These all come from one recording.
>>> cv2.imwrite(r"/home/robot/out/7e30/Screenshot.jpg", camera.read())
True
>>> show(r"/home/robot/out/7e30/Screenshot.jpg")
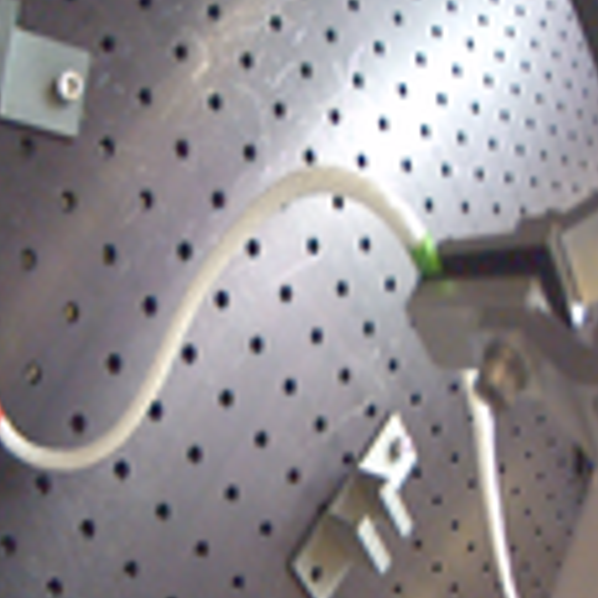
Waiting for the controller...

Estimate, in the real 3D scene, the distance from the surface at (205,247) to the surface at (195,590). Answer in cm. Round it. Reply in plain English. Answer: About 12 centimetres.
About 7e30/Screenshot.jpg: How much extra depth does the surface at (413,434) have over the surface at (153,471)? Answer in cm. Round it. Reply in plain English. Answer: It's 9 centimetres deeper.
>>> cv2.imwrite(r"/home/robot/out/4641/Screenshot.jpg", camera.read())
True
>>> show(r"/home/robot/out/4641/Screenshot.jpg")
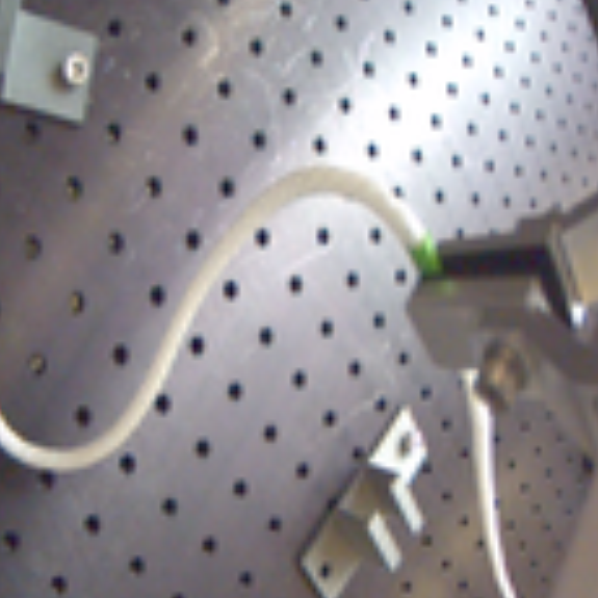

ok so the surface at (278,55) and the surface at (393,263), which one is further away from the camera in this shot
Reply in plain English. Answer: the surface at (393,263)
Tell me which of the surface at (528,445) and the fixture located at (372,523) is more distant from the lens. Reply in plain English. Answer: The surface at (528,445) is the farther one.
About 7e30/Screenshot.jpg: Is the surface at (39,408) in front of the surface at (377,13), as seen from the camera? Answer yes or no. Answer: yes
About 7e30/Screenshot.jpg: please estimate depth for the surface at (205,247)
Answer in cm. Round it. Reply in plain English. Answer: I'd say 25 centimetres.
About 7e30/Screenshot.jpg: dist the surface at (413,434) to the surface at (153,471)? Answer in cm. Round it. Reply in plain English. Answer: Estimated: 16 centimetres.
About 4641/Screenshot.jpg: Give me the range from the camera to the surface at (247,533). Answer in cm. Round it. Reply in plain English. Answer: Maybe 25 centimetres.
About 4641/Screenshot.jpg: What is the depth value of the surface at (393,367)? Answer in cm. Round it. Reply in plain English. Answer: That's 30 centimetres.
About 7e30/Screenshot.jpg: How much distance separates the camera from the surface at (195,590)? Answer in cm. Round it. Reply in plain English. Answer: Approximately 24 centimetres.
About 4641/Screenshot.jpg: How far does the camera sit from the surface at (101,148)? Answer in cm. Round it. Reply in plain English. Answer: I'd say 21 centimetres.
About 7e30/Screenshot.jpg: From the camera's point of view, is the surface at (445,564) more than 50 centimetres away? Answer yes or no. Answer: no
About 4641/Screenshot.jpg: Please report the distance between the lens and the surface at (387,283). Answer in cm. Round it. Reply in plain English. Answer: 30 centimetres or so.
